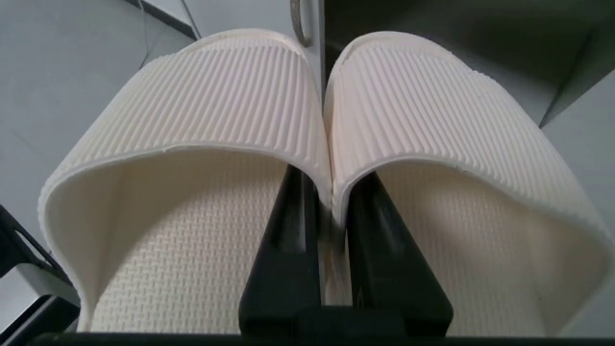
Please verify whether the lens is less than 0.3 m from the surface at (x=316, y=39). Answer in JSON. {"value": false}
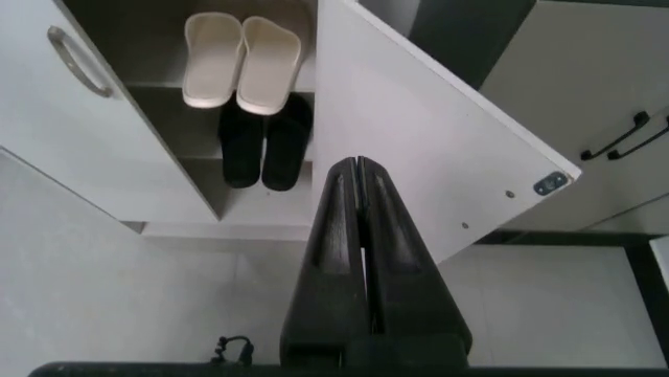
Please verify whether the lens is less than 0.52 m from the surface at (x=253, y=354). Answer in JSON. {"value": false}
